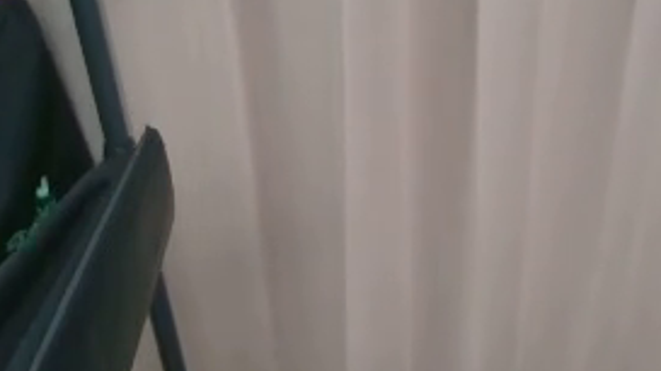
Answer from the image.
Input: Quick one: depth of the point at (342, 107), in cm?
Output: around 91.0 centimeters
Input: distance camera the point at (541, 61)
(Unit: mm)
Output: around 906 millimeters
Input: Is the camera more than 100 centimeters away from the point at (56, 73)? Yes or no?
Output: no
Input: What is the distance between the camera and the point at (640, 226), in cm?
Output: around 107.5 centimeters
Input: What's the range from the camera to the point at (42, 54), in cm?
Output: around 80.3 centimeters
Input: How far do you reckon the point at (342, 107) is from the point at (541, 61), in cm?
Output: around 23.7 centimeters
